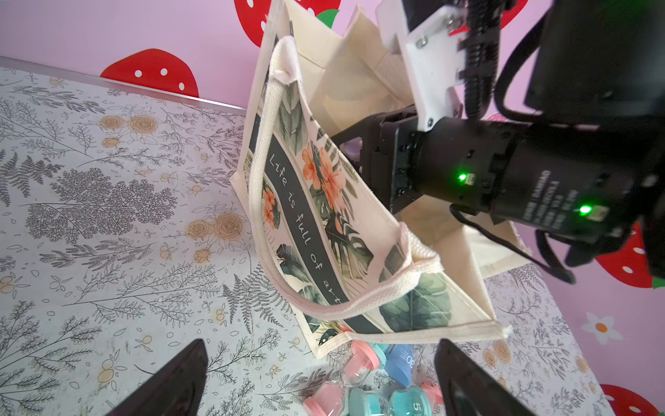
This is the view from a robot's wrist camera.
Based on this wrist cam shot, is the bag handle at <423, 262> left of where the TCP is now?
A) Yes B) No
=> B) No
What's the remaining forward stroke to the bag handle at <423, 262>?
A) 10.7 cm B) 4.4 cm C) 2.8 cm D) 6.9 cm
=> B) 4.4 cm
